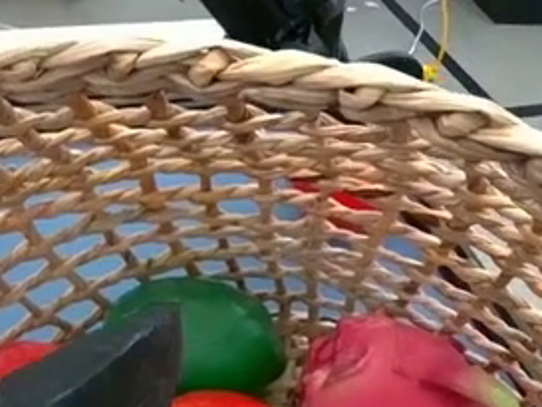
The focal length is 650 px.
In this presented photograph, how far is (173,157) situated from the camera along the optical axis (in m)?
0.19

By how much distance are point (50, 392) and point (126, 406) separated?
1.6cm

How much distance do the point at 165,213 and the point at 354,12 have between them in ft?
8.30

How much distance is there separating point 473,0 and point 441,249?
111.57 inches

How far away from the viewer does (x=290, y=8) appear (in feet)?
1.11

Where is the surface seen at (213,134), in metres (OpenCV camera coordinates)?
(-0.015, -0.019, 0.179)

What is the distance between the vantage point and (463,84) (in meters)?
2.24

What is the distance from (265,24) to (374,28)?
2277 millimetres

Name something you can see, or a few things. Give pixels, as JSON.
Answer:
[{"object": "green lime", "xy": [205, 336]}]

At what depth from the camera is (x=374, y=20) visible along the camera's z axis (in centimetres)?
256.6

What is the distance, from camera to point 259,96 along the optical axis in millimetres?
147

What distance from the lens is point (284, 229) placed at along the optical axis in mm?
220

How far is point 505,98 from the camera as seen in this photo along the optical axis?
7.169ft

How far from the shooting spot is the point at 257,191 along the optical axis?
201 millimetres

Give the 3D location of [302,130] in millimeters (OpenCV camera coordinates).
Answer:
(9, -19, 169)
